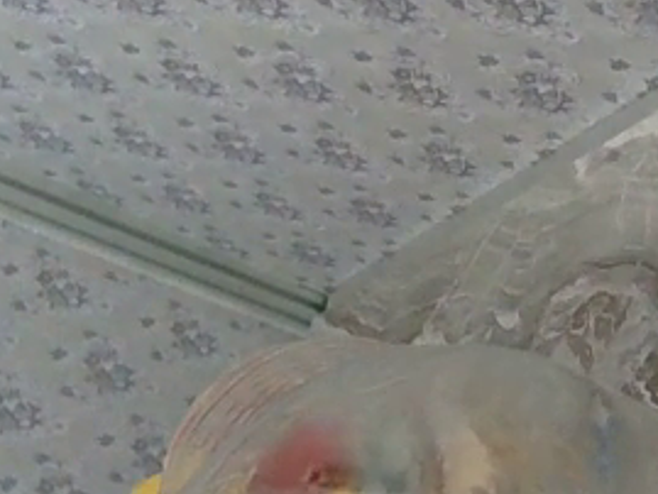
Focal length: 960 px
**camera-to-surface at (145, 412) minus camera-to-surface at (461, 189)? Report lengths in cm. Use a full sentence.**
The depth of the surface at (145, 412) exceeds that of the surface at (461, 189) by 13.6cm.

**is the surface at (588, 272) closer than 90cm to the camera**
Yes

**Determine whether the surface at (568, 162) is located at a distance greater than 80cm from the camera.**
No

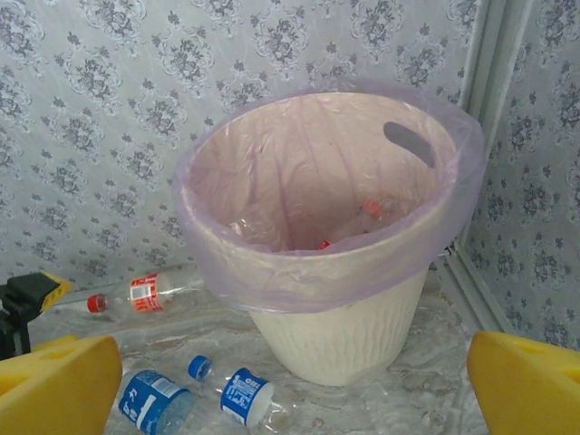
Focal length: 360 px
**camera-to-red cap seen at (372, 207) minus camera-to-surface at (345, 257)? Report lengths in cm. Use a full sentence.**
The depth of the red cap seen at (372, 207) exceeds that of the surface at (345, 257) by 23.4cm.

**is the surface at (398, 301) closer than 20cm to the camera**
No

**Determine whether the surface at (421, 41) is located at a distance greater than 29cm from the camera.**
Yes

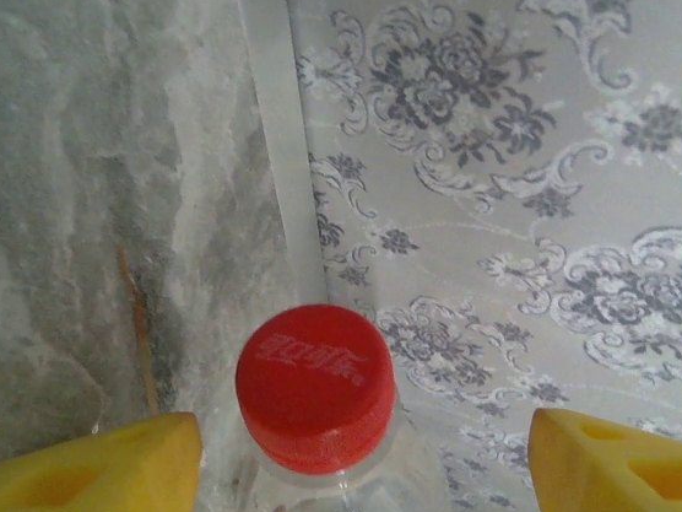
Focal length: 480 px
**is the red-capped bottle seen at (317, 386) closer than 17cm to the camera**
Yes

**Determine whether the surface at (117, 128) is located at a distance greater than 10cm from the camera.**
No

